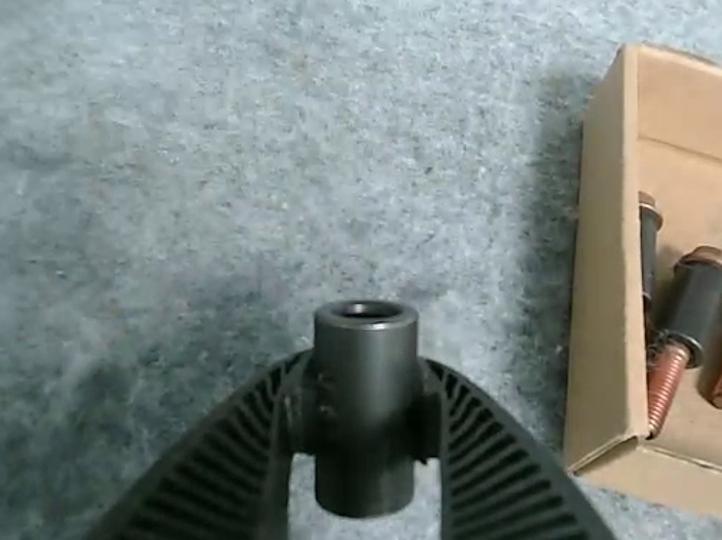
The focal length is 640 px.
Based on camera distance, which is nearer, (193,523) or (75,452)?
(193,523)

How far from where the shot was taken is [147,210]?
20.1cm

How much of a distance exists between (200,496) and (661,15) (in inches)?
12.58

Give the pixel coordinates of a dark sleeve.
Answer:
(365, 332)

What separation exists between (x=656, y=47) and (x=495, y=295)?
112 millimetres

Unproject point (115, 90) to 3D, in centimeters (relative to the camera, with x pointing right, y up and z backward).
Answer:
(-8.3, 6.1, -22.3)

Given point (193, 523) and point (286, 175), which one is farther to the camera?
point (286, 175)

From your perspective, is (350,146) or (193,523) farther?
(350,146)

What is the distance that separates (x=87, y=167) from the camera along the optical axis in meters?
0.21

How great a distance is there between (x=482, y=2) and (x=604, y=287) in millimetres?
164

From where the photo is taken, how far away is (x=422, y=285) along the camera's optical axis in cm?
20.5

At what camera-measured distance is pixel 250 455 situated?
0.10 meters

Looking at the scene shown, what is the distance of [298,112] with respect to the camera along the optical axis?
0.765 feet

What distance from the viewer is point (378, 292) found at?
201 mm

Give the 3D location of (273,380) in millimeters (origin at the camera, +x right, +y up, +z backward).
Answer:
(-16, -20, -118)

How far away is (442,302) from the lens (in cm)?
20.3

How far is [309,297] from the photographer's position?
196mm

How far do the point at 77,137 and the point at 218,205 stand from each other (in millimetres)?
50
